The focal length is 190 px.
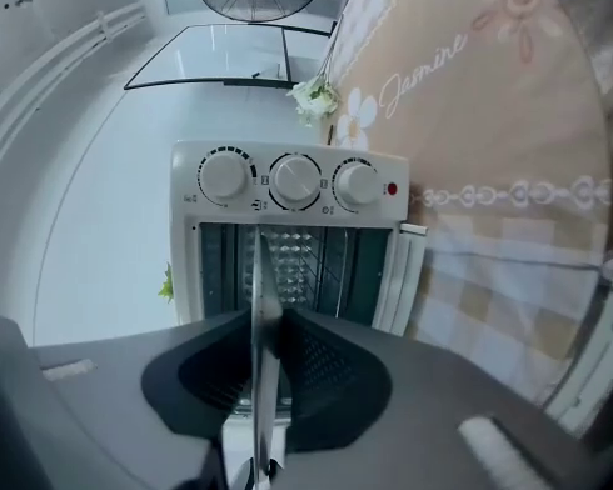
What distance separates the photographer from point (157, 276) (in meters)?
0.633

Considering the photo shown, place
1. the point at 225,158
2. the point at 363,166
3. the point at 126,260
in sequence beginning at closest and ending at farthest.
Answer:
the point at 225,158
the point at 363,166
the point at 126,260

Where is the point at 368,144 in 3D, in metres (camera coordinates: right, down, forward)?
(0.115, -0.174, 0.305)

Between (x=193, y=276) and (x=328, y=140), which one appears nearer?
(x=193, y=276)

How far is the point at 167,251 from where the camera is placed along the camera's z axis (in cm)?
66.9

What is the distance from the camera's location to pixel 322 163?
16.6 cm

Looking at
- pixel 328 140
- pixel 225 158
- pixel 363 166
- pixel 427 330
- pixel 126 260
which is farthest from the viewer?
pixel 126 260

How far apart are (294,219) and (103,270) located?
3.182 ft

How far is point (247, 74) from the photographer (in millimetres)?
662

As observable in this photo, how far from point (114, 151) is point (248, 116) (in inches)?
34.82

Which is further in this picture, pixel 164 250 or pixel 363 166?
pixel 164 250

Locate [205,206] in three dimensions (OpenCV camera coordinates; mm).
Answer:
(-89, -33, 150)

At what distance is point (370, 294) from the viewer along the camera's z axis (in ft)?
0.811

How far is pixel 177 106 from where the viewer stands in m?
0.874

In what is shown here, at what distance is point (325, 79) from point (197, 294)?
560 millimetres

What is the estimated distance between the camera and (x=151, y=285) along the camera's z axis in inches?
24.32

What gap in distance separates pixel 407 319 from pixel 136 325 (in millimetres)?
889

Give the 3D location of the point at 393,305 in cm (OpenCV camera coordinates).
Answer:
(10.4, 7.3, 22.1)

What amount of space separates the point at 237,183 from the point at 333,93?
0.421 m

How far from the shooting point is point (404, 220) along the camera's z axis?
20.6 centimetres

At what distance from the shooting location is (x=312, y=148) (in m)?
0.161

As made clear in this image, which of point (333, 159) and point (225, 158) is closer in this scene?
point (225, 158)

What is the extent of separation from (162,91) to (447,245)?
1813mm
